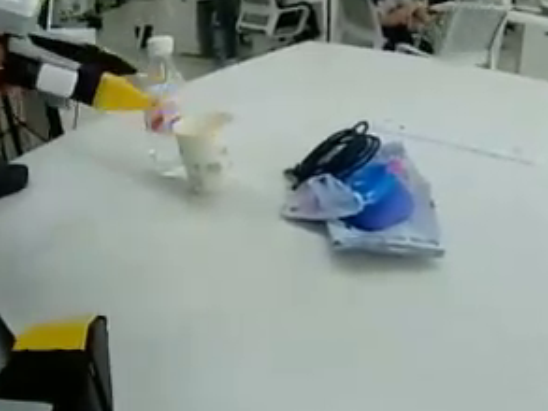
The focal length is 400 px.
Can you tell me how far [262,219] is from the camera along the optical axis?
431mm

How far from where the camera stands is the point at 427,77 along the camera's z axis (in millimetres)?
877

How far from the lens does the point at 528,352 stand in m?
0.251

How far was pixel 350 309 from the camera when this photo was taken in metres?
0.318

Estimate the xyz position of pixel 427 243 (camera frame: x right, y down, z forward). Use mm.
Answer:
(141, 38, 349)

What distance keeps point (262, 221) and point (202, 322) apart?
14.7 cm

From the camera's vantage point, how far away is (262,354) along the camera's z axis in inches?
11.27

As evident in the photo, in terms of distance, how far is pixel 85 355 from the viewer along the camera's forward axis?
8.4 cm

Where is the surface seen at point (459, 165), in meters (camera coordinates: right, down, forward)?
(0.258, -0.052, 0.509)

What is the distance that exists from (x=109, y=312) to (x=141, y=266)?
0.064m

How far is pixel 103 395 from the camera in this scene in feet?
0.275

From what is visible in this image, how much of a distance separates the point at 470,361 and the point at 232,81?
764 millimetres

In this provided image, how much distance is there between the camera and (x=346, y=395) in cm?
25.0

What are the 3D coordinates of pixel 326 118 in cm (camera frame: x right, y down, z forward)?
(8.9, -14.9, 66.3)

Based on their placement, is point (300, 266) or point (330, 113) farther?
point (330, 113)

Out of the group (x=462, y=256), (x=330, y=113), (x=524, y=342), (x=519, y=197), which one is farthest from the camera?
(x=330, y=113)

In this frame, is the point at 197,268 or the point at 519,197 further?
the point at 519,197

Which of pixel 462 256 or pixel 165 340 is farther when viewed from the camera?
pixel 462 256

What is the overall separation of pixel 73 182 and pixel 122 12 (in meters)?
5.427

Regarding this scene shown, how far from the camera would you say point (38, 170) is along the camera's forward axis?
536mm

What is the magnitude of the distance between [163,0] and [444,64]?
4.562 metres

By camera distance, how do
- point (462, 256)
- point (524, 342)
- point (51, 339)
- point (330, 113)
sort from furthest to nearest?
point (330, 113) > point (462, 256) > point (524, 342) > point (51, 339)

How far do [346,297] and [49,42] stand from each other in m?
0.347
